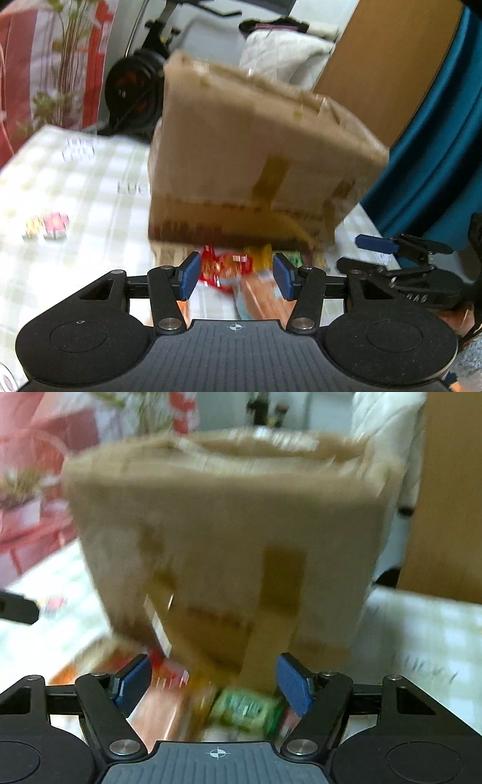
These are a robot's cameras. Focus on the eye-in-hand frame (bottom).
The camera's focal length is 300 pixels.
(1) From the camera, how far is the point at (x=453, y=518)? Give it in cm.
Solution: The point at (x=453, y=518) sits about 46.1cm away.
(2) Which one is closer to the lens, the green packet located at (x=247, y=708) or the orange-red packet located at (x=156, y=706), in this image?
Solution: It looks like the orange-red packet is nearer.
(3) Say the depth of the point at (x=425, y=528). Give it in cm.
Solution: It's about 52.2cm away.
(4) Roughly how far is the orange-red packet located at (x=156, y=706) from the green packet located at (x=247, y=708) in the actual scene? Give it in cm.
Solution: Roughly 9.1cm.
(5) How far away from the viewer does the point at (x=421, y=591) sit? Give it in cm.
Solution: 58.9cm from the camera.
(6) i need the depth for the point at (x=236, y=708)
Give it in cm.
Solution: 27.8cm.
